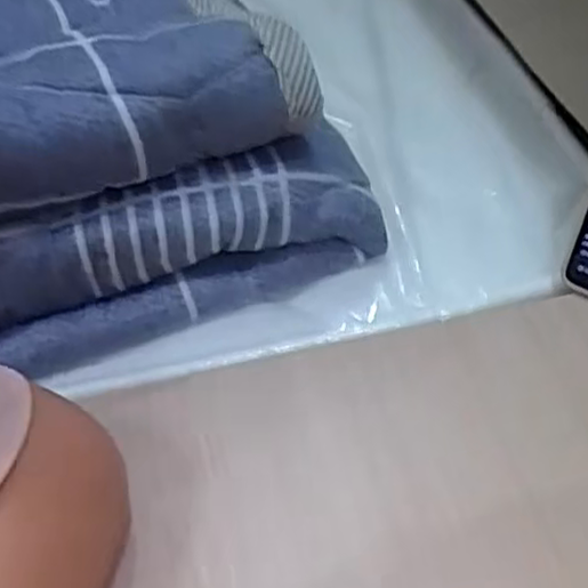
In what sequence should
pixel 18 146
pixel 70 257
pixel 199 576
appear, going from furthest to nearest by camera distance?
pixel 70 257 → pixel 18 146 → pixel 199 576

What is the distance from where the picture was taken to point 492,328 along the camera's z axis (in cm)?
39.5

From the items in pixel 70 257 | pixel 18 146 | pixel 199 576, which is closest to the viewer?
pixel 199 576

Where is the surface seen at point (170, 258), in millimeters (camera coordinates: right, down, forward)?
(-60, -17, 404)

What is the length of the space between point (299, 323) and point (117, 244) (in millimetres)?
104

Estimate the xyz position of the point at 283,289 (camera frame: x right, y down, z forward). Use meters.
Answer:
(-0.005, -0.002, 0.428)

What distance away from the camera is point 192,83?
35.9cm

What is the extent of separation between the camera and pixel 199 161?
0.40m

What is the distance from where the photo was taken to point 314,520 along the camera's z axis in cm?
32.7

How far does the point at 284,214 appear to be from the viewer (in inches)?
15.80

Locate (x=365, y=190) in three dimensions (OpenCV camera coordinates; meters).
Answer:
(0.039, -0.055, 0.424)

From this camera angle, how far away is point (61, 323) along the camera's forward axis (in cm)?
40.8

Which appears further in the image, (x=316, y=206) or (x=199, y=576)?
(x=316, y=206)

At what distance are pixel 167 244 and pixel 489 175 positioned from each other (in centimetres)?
20.5

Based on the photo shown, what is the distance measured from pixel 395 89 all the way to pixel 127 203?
21.7 cm

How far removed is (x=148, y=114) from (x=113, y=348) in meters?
0.12

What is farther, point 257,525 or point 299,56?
point 299,56

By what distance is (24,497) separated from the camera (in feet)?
0.88

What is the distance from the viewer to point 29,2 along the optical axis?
41.9 centimetres

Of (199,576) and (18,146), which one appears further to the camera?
(18,146)

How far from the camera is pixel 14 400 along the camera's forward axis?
283mm

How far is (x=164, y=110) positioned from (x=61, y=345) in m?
0.13

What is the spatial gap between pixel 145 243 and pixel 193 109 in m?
0.07
